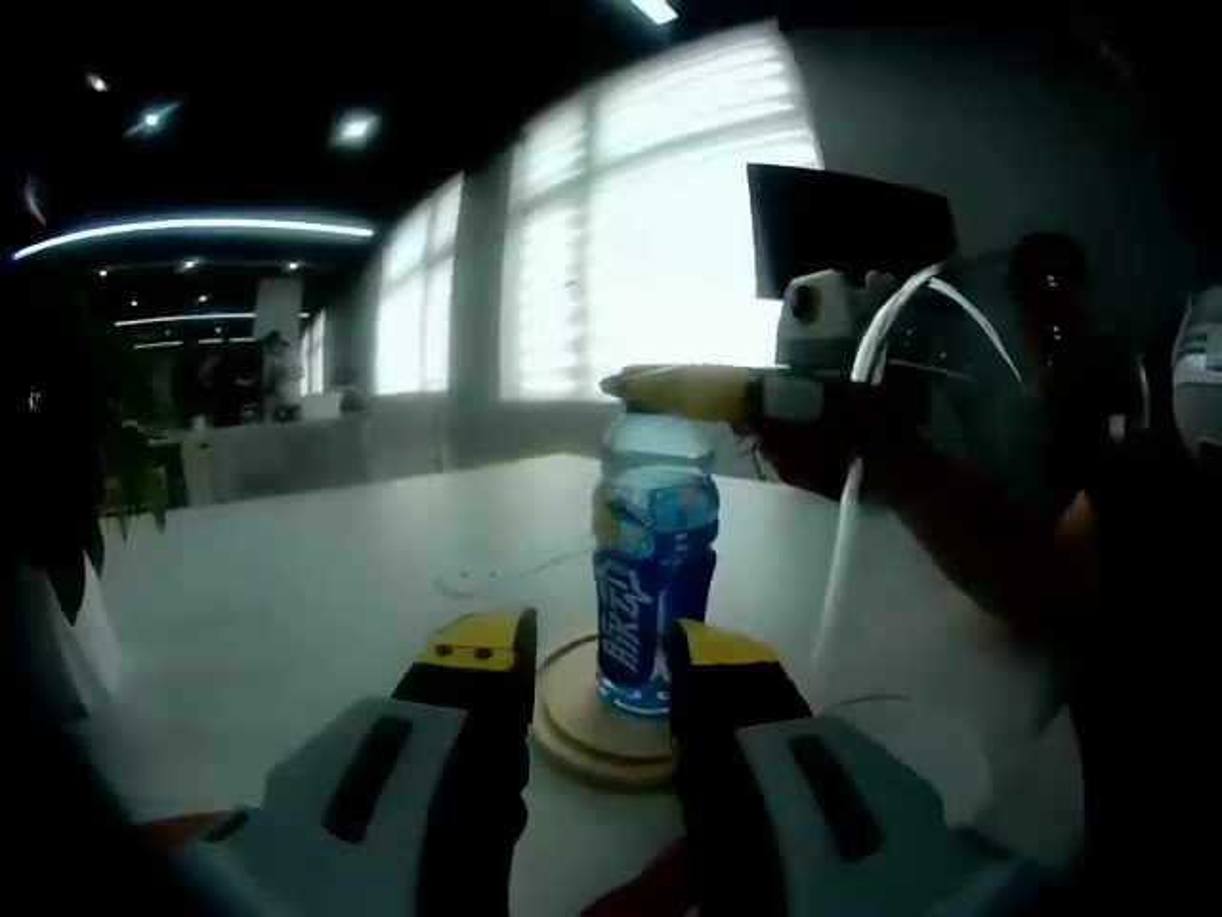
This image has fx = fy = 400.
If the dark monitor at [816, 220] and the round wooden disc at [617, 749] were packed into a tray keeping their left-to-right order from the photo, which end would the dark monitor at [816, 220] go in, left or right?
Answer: Right.
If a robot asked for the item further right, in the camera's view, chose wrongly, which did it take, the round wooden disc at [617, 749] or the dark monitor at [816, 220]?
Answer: The round wooden disc.
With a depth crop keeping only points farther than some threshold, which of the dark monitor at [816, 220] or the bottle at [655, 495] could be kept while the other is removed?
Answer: The dark monitor.
